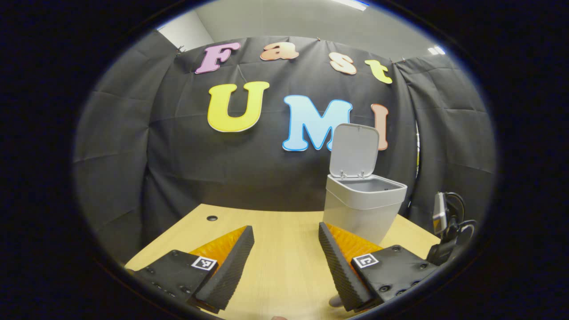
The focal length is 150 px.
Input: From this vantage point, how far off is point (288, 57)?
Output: 66.8 cm.
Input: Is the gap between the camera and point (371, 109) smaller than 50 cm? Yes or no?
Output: No.
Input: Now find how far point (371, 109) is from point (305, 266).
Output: 103.1 cm.
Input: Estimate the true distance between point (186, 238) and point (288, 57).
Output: 123.3 cm.
